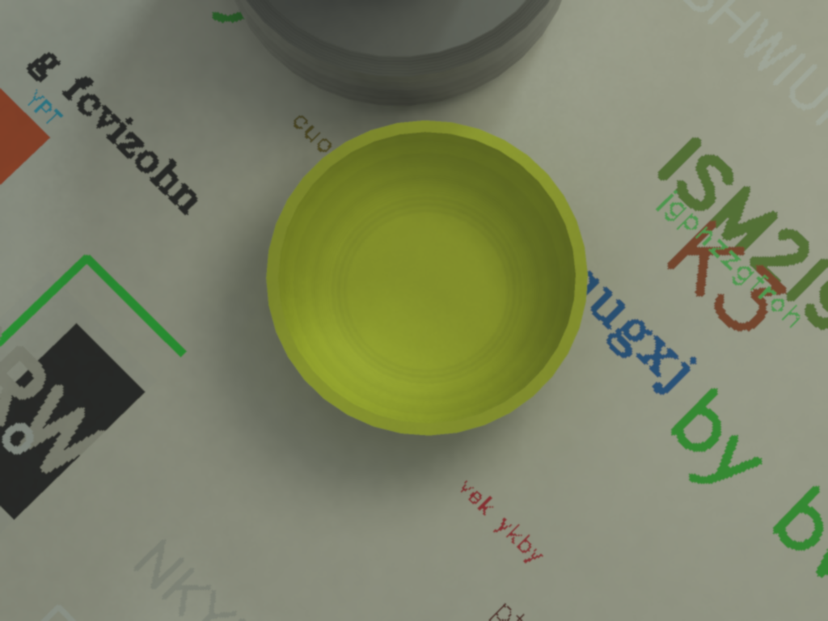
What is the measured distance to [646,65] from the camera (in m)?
0.667

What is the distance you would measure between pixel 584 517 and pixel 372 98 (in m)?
0.119

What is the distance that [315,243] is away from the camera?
64.8 centimetres

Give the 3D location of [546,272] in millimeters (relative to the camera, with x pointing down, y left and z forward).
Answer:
(-10, -33, 646)

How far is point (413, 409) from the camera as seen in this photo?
0.637 m

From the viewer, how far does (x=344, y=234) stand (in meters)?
0.653

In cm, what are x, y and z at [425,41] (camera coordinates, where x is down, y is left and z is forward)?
(-6.6, -0.3, 63.2)

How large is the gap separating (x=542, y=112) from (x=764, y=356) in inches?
3.34

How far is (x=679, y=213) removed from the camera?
2.165 feet

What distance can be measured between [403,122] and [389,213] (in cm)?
2.6

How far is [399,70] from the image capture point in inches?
24.93

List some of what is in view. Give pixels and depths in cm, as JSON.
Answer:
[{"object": "bowl", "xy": [427, 277], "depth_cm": 65.2}]

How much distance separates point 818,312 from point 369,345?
0.115 metres

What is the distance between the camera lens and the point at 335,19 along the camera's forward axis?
633 mm

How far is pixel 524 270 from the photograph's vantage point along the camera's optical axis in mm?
651
